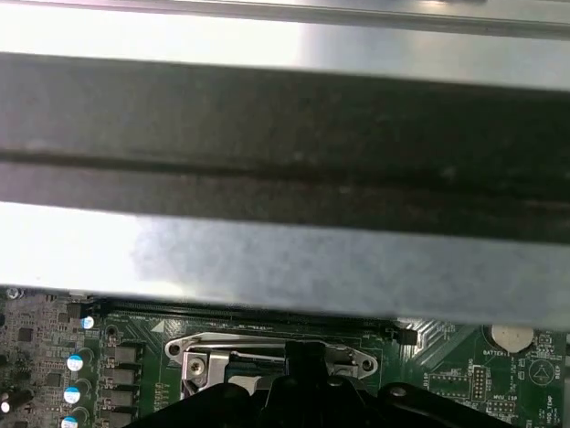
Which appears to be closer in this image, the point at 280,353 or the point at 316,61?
the point at 280,353

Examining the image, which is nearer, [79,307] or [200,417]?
[200,417]

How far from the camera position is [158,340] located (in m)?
0.174

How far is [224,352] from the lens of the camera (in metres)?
0.169

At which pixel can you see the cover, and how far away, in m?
(196,347), 0.171 m

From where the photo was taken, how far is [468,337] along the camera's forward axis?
0.573 ft

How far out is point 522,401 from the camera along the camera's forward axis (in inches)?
6.83

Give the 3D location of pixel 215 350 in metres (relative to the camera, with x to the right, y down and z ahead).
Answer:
(-0.033, 0.065, 0.170)

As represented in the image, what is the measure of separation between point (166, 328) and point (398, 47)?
198 millimetres

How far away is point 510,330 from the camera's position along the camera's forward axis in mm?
169

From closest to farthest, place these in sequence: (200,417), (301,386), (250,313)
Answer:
(200,417), (301,386), (250,313)

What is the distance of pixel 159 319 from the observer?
175 mm

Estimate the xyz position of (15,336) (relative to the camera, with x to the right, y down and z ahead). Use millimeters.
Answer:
(-133, 60, 175)

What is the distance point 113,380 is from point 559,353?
21.5 cm

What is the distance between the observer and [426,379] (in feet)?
0.570

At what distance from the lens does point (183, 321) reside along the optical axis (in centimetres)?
17.4

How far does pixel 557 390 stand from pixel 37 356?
25.4 cm

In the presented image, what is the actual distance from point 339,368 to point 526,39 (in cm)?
21.2
